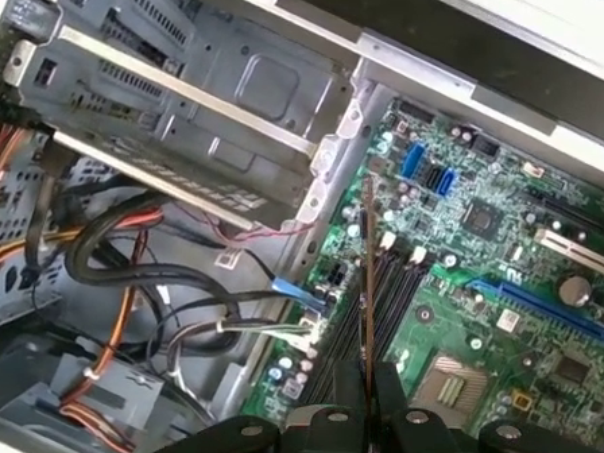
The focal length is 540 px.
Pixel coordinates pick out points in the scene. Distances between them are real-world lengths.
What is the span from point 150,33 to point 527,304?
0.275 meters

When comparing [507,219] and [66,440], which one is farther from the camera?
[507,219]

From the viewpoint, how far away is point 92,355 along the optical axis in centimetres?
31.7

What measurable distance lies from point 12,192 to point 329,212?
7.11 inches

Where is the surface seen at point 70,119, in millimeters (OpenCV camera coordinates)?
(-104, -49, 244)

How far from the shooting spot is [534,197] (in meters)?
0.334

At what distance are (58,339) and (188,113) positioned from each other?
163 millimetres

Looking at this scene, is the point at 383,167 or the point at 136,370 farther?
the point at 383,167

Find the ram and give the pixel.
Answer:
(368, 277)

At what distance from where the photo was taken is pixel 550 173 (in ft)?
1.088

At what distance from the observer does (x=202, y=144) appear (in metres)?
0.360

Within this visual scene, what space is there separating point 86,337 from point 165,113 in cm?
14.8

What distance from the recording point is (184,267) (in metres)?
0.319

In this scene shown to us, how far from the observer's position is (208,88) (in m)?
0.357

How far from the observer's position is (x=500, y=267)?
13.42 inches

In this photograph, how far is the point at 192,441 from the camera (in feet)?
0.330

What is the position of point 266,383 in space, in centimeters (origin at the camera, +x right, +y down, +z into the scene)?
(-2.3, 10.4, 35.6)

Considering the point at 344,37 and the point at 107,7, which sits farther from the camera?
the point at 107,7
